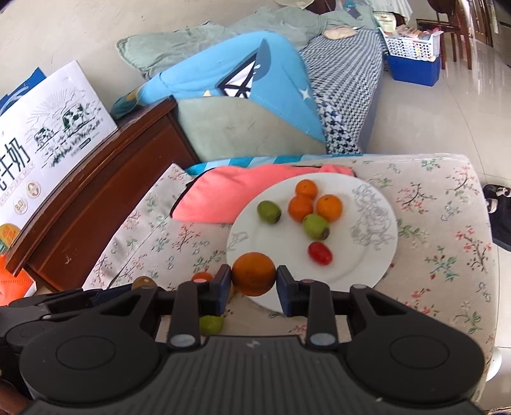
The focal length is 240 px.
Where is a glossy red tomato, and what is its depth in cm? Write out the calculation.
Location: (321, 252)
Opposite edges: (313, 260), (327, 247)
Apparent size = sqrt((327 - 313)^2 + (260 - 247)^2) = 19 px
Actual size ≈ 2.0 cm
Depth = focal length * actual size / apparent size = 240 * 2.0 / 19 = 25.3 cm
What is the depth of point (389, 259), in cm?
20.6
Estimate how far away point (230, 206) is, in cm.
35.5
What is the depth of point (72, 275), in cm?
34.5
